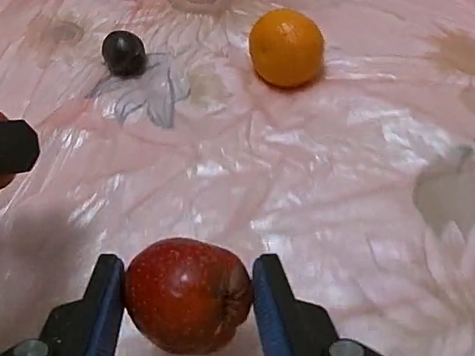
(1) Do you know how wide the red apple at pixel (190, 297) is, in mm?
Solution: Approx. 31 mm.
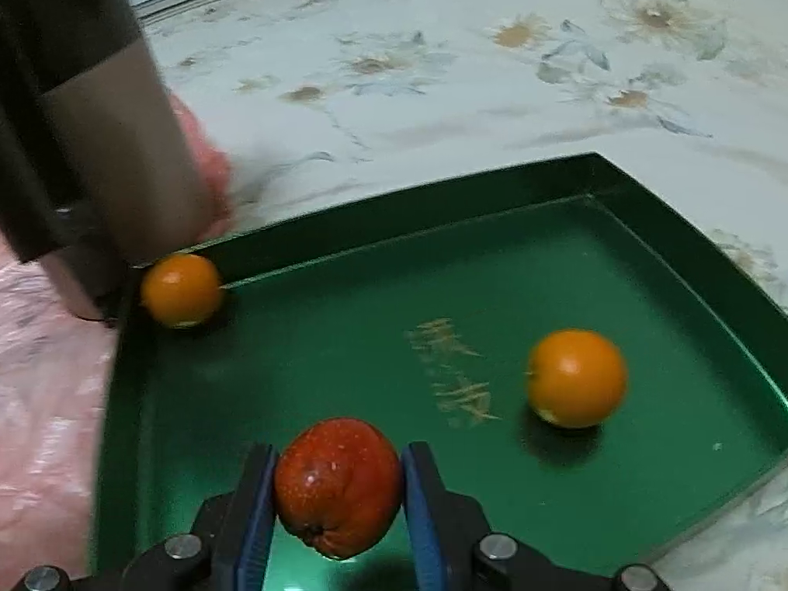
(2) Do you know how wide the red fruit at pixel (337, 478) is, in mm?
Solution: Approx. 30 mm.
